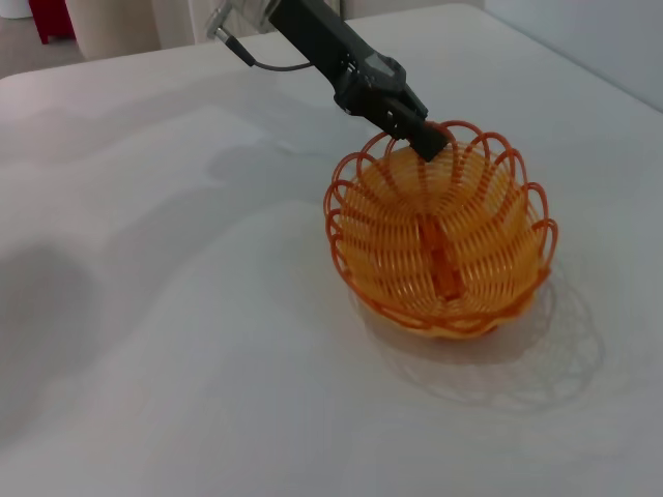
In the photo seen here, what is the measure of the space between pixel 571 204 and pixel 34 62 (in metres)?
2.197

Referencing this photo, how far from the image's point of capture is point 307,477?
28.3 cm

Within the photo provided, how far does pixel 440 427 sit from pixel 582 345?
0.095 m

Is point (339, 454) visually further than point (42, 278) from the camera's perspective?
No

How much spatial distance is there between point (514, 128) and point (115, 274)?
1.115ft

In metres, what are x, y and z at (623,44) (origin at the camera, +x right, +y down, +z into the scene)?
(0.261, -0.189, 0.581)

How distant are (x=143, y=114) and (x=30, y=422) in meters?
0.353

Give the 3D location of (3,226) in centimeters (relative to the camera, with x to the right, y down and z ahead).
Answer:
(-24.1, -1.7, 45.6)

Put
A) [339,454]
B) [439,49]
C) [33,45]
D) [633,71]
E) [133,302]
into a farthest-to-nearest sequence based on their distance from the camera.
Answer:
[33,45] > [439,49] > [633,71] > [133,302] > [339,454]

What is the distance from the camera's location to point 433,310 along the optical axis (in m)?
0.355

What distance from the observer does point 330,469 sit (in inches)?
11.22

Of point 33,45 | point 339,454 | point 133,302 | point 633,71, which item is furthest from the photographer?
point 33,45

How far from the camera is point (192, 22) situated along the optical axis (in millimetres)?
1363

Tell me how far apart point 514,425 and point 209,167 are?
320mm

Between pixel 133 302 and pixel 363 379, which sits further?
pixel 133 302

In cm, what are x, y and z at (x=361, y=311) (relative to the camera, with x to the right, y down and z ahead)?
(1.3, 3.6, 36.6)

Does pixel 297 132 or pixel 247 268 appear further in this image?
pixel 297 132

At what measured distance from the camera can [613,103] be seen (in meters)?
0.562

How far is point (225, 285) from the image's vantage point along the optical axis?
15.40 inches

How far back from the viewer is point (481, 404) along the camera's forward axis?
31.0 cm

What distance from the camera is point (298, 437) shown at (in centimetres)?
30.0

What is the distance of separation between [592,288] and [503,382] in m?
0.094

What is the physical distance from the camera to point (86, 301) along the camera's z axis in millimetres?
385
